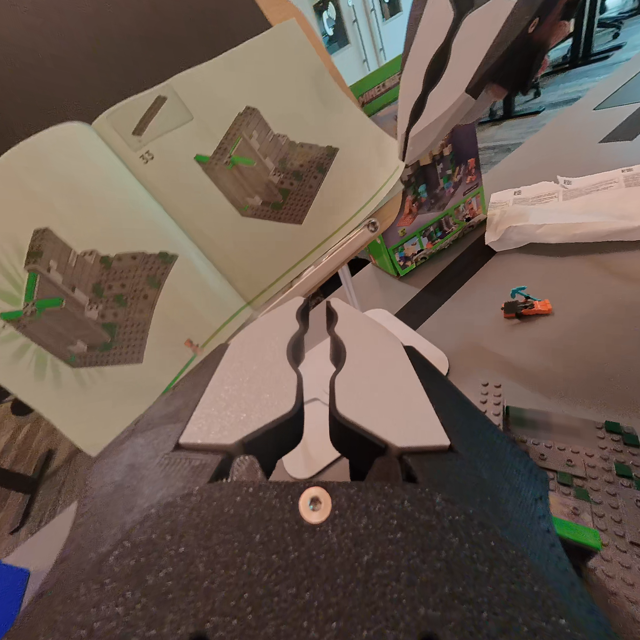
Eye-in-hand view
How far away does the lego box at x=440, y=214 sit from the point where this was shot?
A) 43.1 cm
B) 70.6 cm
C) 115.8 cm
A
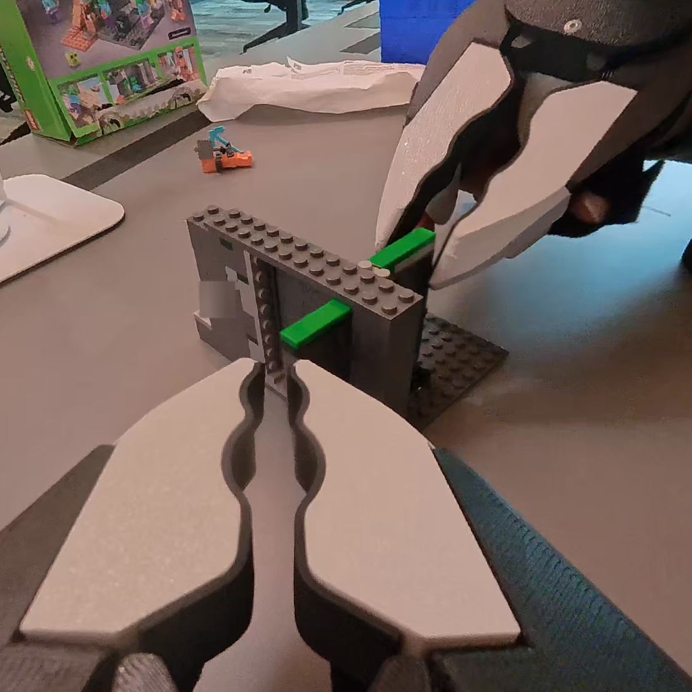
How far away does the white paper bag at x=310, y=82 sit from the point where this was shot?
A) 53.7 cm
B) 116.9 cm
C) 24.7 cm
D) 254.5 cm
A
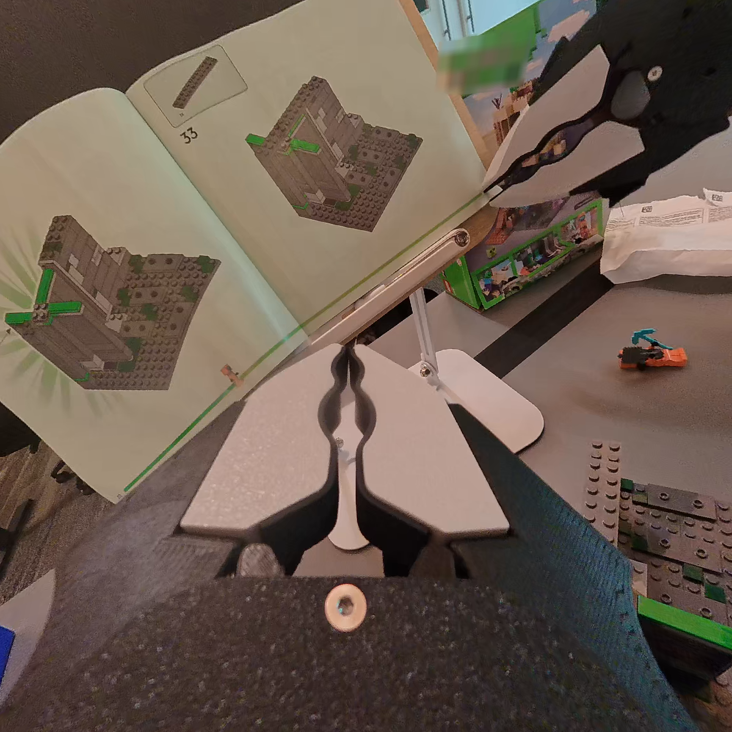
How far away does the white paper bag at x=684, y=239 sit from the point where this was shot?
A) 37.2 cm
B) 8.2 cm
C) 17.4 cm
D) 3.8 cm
A
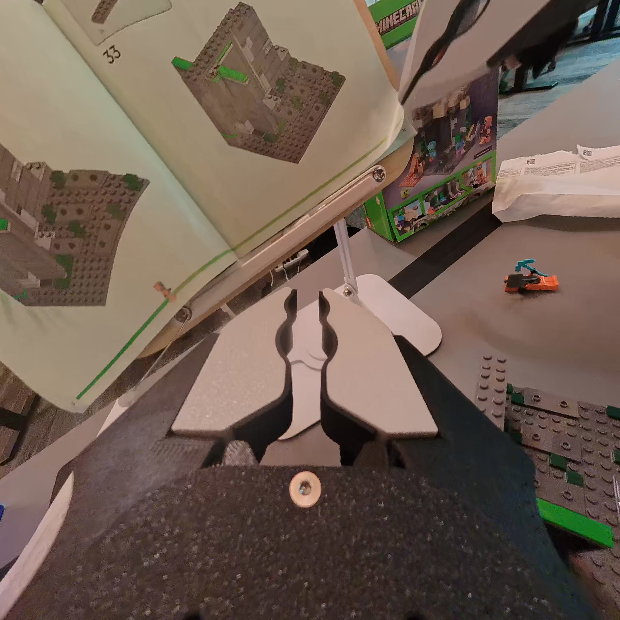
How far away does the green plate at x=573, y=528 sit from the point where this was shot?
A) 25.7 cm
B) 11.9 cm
B
